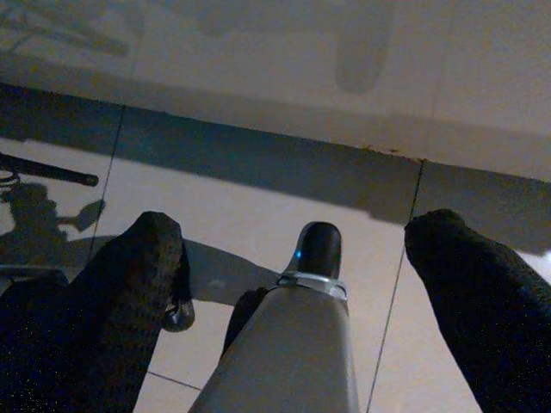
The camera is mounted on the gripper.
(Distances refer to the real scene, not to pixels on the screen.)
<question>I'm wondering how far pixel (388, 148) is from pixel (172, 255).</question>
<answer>approximately 0.495 m</answer>
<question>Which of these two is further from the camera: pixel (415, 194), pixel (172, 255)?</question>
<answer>pixel (415, 194)</answer>
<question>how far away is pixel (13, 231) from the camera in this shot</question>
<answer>approximately 0.719 m</answer>
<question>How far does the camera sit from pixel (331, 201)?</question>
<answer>approximately 0.595 m</answer>
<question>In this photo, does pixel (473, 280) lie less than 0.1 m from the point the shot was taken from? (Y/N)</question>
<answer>Y</answer>
